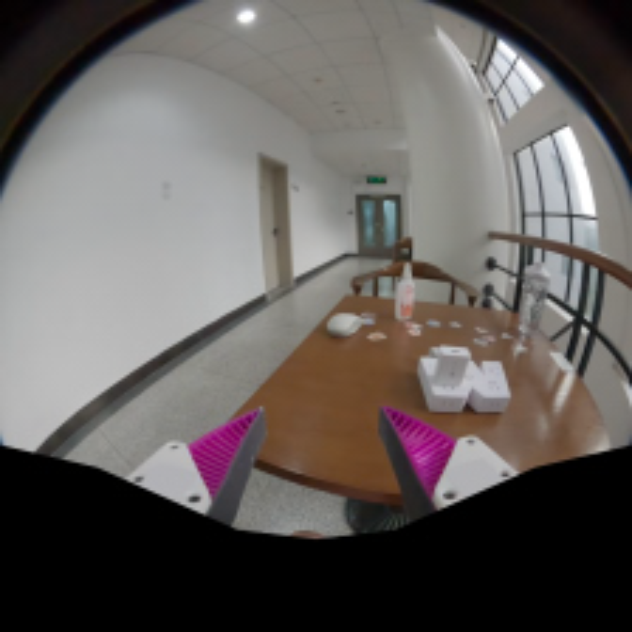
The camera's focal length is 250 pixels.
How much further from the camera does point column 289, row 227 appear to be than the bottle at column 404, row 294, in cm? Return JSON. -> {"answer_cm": 316}
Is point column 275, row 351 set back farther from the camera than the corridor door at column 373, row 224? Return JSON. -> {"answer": false}
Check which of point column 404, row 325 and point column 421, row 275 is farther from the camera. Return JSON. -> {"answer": "point column 421, row 275"}
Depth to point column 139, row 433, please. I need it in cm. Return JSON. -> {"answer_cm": 102}
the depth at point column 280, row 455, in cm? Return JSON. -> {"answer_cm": 26}
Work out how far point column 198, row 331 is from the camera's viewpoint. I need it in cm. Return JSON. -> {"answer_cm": 219}
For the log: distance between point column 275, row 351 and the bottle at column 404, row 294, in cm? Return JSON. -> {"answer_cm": 157}
